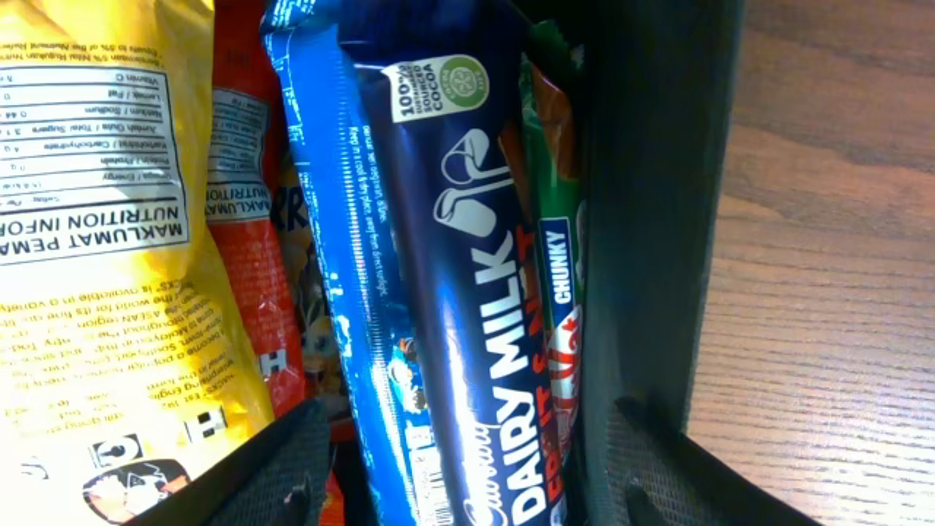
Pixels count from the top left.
Operator: In the wrist image, what vertical offset does the blue packet at <329, 130> have from the end effector's pointing axis?
Robot: 5.6 cm up
Operator: Is the yellow packet at <135, 399> further left than the gripper is? Answer yes or no.
Robot: yes
Operator: How far away does the blue packet at <329, 130> sit from the point where this was shot?
Robot: 9.3 cm
Operator: The blue packet at <329, 130> on the left side of the tool? Answer yes or no.
Robot: yes
